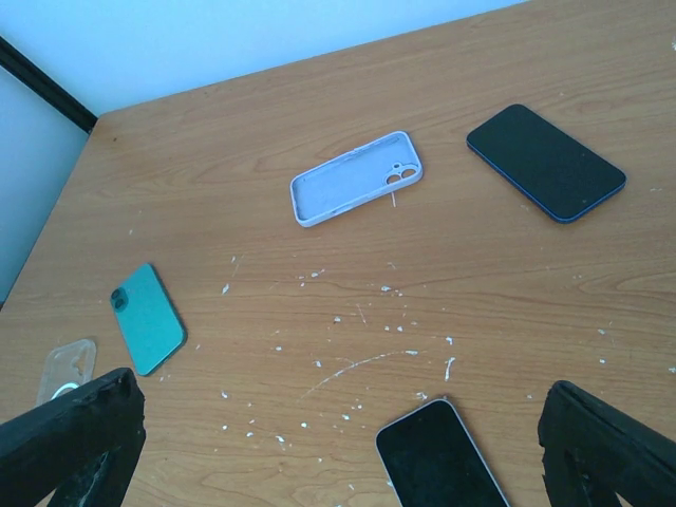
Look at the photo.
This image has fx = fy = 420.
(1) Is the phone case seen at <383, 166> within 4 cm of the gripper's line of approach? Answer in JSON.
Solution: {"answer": false}
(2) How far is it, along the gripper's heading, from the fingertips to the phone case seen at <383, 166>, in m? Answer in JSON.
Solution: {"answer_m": 0.393}
